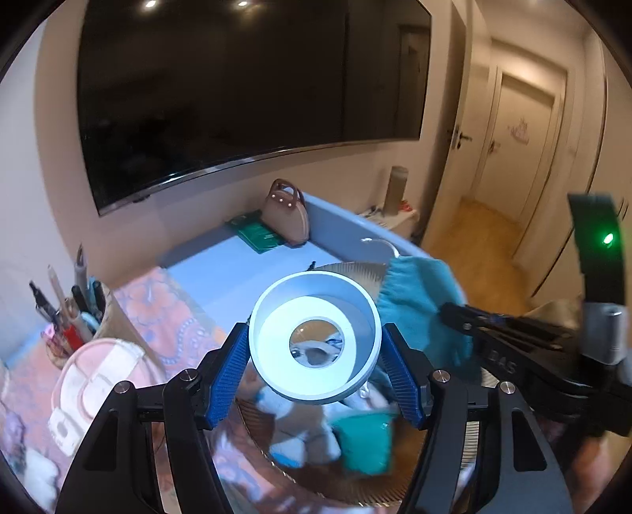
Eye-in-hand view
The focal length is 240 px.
(1) Say the depth of point <466, 140>. Answer in cm.
Solution: 120.5 cm or so.
(2) Estimate the real-world distance between point <124, 243> and point <192, 127>. Answer in cm.
Solution: Around 24.0 cm.
(3) Which of these two is further from the camera: point <124, 243>, point <192, 127>?
Solution: Point <124, 243> is farther.
(4) From the camera's point of view, how much farther is point <432, 231> than point <325, 81>? Answer in cm.
Solution: About 134.3 cm.
(5) Depth reading at point <459, 128>? Answer in cm.
Solution: Around 110.1 cm.
(6) How far does the camera sit from point <442, 188>? Answer in cm.
Solution: Its depth is about 140.6 cm.
